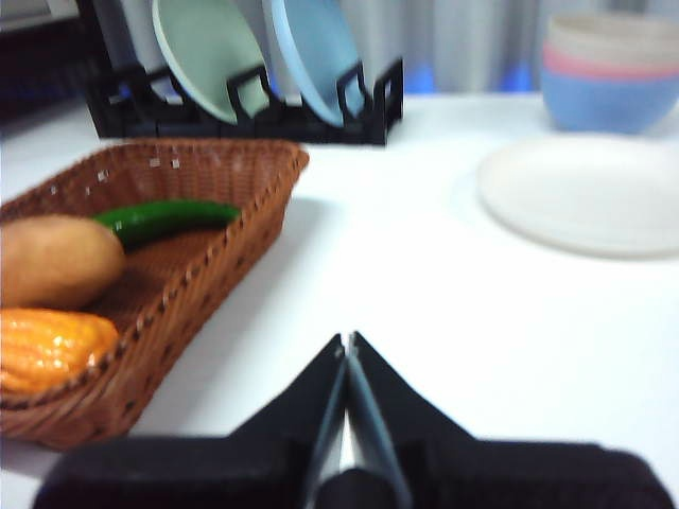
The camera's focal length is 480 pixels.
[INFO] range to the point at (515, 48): 739 millimetres
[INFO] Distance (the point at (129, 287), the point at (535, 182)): 359 millimetres
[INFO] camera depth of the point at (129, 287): 337 millimetres
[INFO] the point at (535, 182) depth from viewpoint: 449 millimetres
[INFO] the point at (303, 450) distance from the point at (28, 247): 266 millimetres
